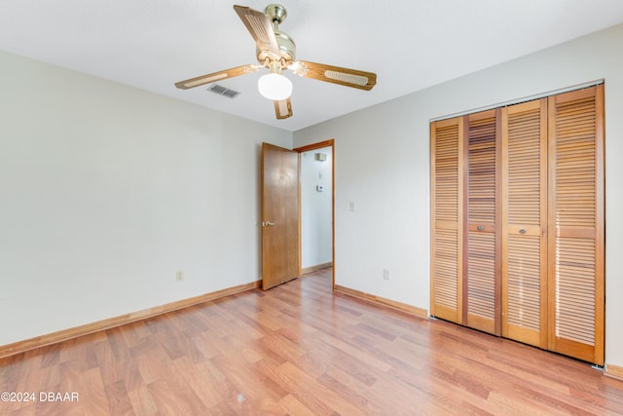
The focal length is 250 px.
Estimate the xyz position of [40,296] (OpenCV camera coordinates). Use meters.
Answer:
(-2.28, 0.74, 2.12)

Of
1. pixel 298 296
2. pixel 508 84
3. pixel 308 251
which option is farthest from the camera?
pixel 308 251

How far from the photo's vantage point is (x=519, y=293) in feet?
6.93

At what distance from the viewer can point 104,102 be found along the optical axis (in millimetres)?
2416

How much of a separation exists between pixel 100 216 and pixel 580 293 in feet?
13.3

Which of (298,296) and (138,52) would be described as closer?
(138,52)

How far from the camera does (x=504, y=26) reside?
1.69 meters

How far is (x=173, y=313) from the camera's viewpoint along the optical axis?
2.77 metres

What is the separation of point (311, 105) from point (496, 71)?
182 cm

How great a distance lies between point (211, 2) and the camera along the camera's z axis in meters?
1.48

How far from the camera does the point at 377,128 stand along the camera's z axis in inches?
119

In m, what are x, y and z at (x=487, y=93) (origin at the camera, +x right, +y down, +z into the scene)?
(1.56, -1.02, 2.23)

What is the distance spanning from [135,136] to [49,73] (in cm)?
75

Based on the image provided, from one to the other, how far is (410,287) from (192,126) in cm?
312

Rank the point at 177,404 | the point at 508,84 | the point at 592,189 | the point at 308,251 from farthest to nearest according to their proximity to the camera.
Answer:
1. the point at 308,251
2. the point at 508,84
3. the point at 592,189
4. the point at 177,404

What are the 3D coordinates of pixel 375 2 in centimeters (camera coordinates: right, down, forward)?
(38, -121, 149)

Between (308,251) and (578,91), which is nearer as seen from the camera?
(578,91)

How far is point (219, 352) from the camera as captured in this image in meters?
2.04

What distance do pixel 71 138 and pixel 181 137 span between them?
95 centimetres

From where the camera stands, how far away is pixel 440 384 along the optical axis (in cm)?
167

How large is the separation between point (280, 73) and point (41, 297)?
8.77 ft

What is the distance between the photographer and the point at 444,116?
2.49 metres

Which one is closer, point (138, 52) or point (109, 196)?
point (138, 52)
